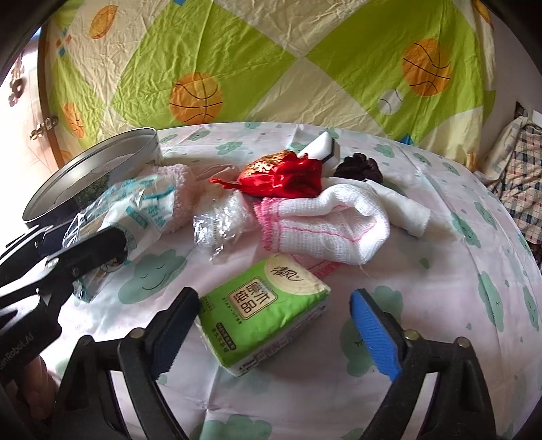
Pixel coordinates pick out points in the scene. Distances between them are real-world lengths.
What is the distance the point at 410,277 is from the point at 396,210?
68 mm

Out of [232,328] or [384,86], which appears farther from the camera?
[384,86]

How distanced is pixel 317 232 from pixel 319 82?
0.41 m

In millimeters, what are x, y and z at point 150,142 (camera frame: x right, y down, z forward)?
(-152, -112, 208)

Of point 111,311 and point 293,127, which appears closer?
point 111,311

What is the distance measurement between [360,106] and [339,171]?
284 millimetres

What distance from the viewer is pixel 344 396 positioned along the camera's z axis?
0.09 m

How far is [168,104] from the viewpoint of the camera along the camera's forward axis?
410 millimetres

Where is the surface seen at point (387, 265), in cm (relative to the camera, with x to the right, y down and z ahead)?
(9.6, 2.8, 15.5)

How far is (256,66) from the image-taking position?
33.7 cm

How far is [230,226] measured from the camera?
0.17 metres

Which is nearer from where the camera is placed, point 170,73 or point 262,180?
point 262,180

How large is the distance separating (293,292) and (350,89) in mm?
462

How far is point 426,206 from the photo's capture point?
22.0cm

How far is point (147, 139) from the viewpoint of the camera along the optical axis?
291 millimetres

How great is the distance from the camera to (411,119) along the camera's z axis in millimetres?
359

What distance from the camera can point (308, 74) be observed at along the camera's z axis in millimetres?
349

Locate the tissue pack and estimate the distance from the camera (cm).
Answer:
[264,308], 10.2 cm
